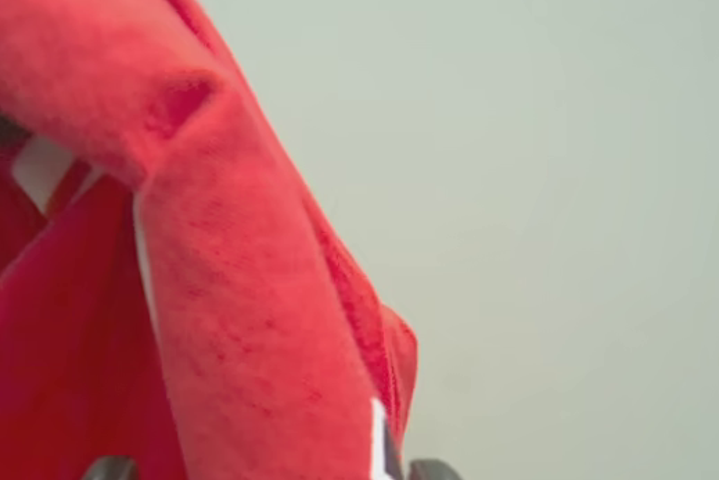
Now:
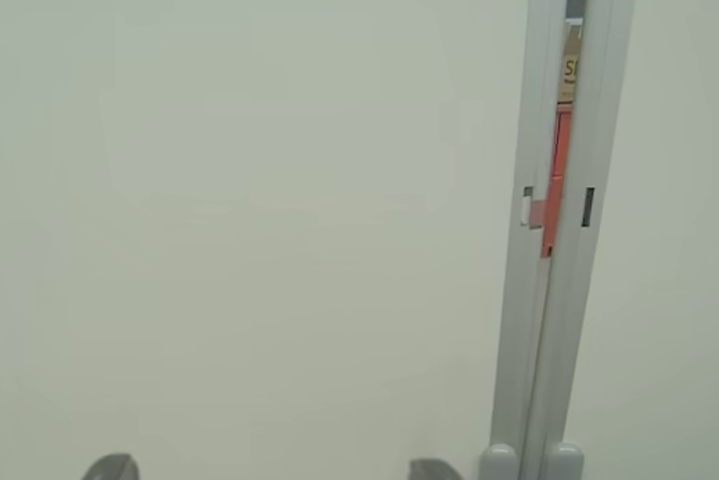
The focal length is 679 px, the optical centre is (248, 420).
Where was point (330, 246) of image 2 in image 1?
[569, 383]
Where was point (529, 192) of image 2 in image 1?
out of view
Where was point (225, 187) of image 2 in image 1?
[477, 294]
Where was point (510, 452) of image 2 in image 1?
out of view
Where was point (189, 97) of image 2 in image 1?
[470, 198]
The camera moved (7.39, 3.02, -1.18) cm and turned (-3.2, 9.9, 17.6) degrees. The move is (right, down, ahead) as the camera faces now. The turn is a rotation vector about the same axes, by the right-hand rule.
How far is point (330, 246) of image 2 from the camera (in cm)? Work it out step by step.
In image 1: (569, 383)
Lens distortion: small
Corrected for the turn = (569, 383) rotated by (3.2, -9.9, -17.6) degrees = (409, 275)
Disparity in x = 409 - 330 = 79 px
Pixels from centre = 409 - 248 = 161 px
Depth = (focal length · move right - pixels from centre · move ahead) / disparity = (679 · 7.39 - 161 · (-1.18)) / 79 = (5017.81 - (-189.98)) / 79 = 5207.79 / 79 = 65.9 cm
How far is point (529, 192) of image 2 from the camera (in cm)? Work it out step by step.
In image 1: out of view, so can't triangulate
Depth by eye ≈ 62.5 cm
